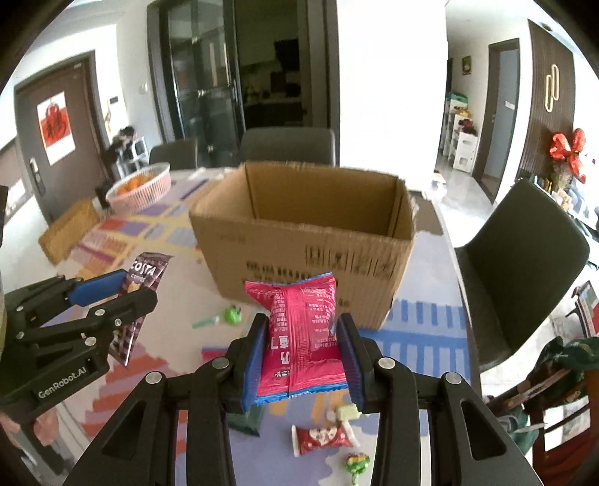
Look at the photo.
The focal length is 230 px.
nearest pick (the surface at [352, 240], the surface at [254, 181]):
the surface at [352, 240]
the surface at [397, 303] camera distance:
309 mm
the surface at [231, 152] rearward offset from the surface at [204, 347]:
1420 mm
